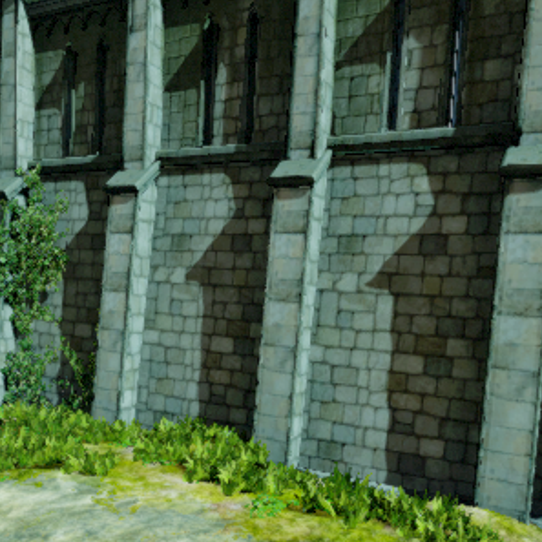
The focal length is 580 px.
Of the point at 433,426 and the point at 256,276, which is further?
the point at 256,276

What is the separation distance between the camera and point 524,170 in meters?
8.19

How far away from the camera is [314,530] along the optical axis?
254 inches

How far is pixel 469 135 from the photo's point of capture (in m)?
9.20

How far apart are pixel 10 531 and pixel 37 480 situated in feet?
4.93

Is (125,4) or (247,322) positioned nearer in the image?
(247,322)

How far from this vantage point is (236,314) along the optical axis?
425 inches

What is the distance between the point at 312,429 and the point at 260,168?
4829 millimetres

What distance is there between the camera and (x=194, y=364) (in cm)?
1106

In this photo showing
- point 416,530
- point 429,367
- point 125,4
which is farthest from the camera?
point 125,4

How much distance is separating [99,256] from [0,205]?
9.09ft

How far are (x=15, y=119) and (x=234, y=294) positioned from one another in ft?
22.6

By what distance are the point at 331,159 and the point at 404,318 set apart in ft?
10.1

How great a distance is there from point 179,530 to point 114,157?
849 cm

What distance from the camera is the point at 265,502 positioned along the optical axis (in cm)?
711

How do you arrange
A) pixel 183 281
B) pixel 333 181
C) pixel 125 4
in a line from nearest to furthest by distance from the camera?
pixel 333 181 → pixel 183 281 → pixel 125 4

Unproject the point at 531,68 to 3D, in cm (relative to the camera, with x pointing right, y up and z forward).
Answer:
(370, 279, 862)

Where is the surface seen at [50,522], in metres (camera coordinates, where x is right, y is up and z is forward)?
(-2.58, -2.96, 6.54)

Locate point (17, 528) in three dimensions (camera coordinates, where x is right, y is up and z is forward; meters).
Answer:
(-2.92, -2.99, 6.46)

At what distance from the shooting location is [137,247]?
11.6m

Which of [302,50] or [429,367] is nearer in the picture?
[429,367]

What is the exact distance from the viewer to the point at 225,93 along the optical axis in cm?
1164

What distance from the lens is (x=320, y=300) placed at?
10.1 metres
